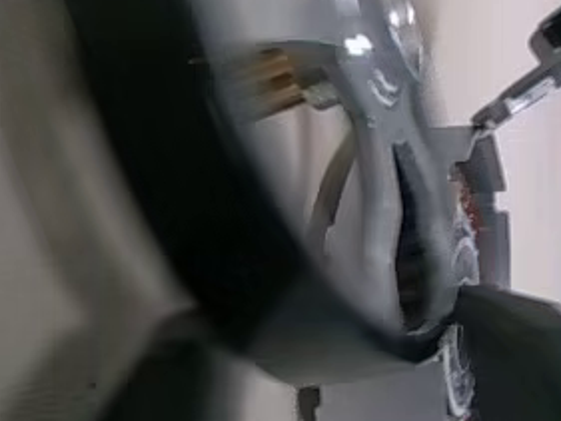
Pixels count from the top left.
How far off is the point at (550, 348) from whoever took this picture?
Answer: Approximately 8.7 centimeters.
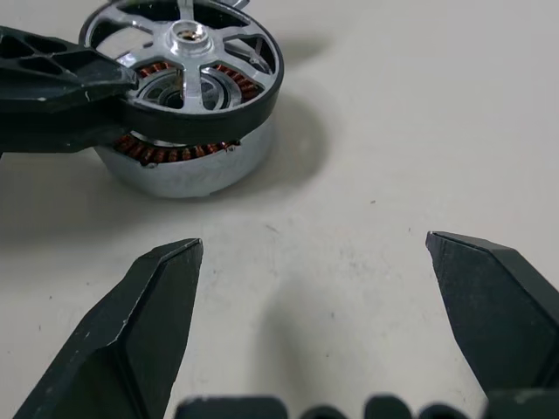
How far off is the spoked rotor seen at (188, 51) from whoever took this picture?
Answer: Approximately 14.0 centimeters.
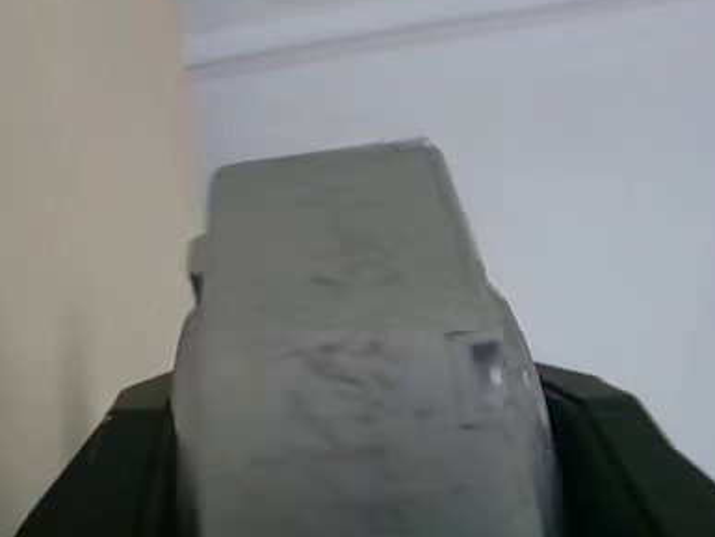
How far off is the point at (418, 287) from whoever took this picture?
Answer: Approximately 7.6 centimeters.
